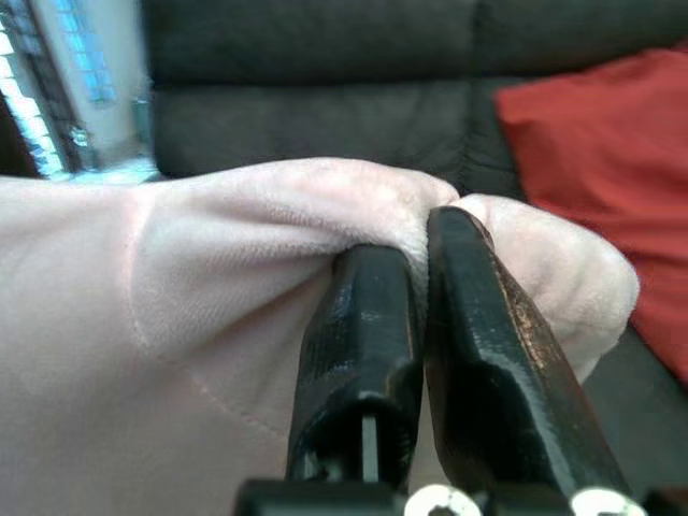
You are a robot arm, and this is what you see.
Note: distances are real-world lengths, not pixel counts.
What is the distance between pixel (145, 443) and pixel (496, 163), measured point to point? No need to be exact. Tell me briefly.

Straight line: 885 mm.

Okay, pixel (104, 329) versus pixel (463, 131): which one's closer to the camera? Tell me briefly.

Should be pixel (104, 329).

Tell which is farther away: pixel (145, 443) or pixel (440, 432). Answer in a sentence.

Pixel (145, 443) is more distant.

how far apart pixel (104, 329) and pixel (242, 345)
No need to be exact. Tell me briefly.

About 31 mm apart.

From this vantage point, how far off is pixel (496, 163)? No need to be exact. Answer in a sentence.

It's about 881 mm away.

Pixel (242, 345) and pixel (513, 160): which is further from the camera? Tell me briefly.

Pixel (513, 160).

